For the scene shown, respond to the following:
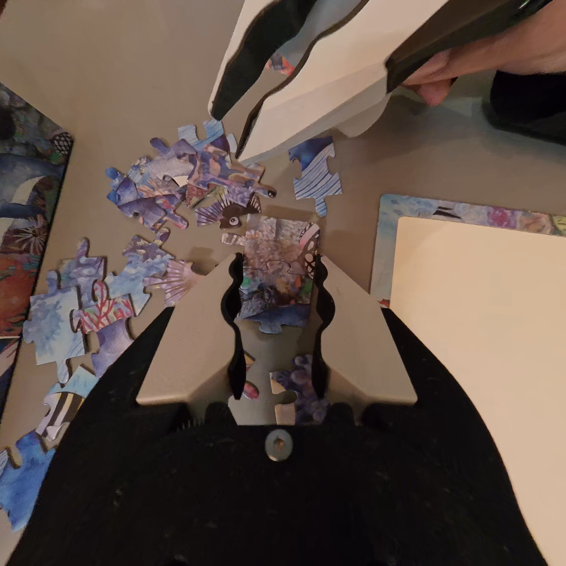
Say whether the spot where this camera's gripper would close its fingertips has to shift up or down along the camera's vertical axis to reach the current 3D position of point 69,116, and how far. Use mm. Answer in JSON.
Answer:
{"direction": "up", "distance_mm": 116}

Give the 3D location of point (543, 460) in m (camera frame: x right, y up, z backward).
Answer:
(0.158, -0.107, -0.144)

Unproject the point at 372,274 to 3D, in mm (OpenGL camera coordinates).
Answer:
(62, 6, -163)

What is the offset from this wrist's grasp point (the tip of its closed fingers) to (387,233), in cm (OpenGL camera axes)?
(7.4, 2.1, -1.5)

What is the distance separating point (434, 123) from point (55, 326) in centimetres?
30.7

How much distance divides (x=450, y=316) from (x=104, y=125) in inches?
11.38

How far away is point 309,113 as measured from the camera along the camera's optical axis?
0.090m

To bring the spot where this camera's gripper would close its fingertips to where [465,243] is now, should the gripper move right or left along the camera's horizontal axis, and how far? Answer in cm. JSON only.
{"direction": "right", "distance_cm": 12.7}

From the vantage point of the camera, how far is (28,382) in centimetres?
15.7

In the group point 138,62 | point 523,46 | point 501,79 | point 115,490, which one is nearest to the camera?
point 115,490

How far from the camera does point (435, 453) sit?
0.172 ft

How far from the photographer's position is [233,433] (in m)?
0.052

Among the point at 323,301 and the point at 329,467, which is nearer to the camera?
the point at 329,467

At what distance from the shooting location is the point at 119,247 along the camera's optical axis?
170 millimetres

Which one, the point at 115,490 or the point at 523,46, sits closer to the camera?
the point at 115,490

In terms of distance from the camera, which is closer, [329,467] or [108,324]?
[329,467]

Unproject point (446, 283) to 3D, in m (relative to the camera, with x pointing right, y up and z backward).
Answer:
(0.111, 0.000, -0.161)

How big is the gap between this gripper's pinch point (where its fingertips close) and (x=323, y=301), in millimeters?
53

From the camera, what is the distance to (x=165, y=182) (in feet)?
0.573

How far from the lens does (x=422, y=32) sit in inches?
2.79

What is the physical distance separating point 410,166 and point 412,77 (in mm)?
92

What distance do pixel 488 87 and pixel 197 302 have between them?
0.263 metres

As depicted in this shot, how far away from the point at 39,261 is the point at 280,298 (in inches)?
6.87

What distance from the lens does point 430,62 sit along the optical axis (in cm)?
8.8

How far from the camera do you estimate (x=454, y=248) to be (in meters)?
0.164

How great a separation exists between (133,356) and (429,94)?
0.182 metres

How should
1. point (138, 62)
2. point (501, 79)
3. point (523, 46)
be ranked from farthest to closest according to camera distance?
point (138, 62) → point (501, 79) → point (523, 46)
